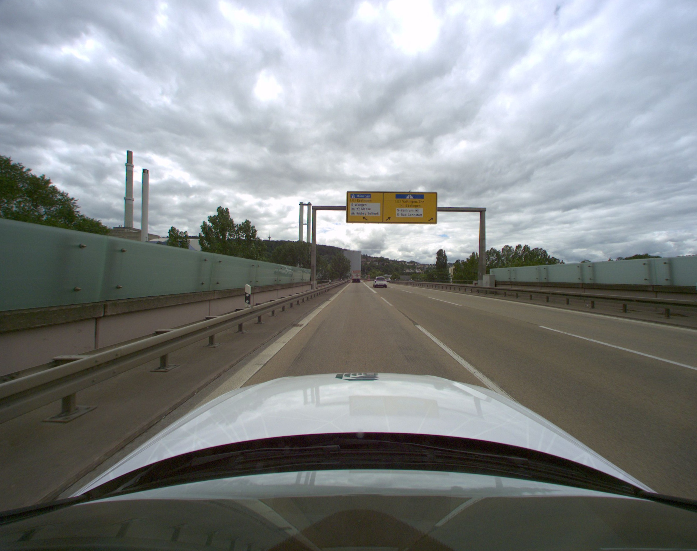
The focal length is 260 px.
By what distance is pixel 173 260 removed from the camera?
5.55m

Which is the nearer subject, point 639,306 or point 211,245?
point 639,306

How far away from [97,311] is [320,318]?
625 cm

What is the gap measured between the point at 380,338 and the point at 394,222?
1787 cm

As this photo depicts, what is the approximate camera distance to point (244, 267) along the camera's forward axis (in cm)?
889

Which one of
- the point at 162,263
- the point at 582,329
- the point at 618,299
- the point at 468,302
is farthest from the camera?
the point at 468,302

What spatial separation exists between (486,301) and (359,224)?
1232 cm

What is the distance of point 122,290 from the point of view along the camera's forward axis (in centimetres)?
443

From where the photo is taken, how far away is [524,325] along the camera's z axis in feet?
25.3

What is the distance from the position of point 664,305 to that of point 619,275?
10.5 feet

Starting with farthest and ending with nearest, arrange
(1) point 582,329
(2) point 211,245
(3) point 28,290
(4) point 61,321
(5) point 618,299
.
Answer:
1. (2) point 211,245
2. (5) point 618,299
3. (1) point 582,329
4. (4) point 61,321
5. (3) point 28,290

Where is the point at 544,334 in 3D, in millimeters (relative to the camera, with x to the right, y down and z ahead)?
(4768, 1491, 6501)

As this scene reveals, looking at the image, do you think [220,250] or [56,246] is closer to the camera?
[56,246]

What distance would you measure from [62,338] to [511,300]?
720 inches

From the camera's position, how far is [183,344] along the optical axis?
3.98m

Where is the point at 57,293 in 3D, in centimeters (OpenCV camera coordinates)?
(-395, 26, 349)

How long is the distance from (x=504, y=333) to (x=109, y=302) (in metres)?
8.22

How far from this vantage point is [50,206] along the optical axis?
83.2ft

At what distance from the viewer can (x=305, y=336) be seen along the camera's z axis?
6640mm

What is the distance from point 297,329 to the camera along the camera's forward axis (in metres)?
7.50

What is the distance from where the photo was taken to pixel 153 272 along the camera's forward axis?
5.07 meters

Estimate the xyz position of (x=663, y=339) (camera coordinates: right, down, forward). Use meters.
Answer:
(7.10, 1.48, 5.96)

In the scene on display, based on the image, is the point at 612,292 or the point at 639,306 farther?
the point at 612,292
